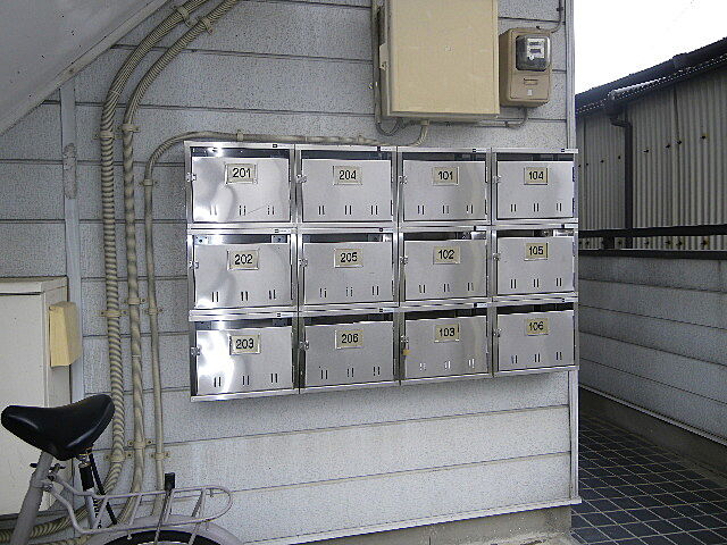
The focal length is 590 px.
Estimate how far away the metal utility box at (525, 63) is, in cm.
208.2
